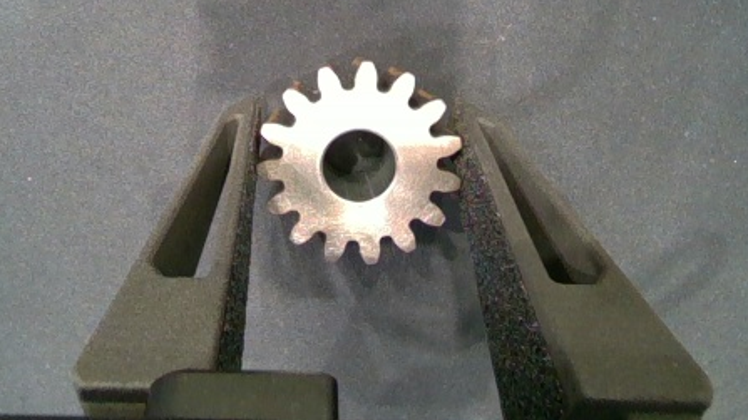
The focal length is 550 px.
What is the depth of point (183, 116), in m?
0.137
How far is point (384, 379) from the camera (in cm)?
15.4
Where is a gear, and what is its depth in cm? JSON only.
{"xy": [358, 173], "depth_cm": 12.8}
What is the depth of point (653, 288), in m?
0.148
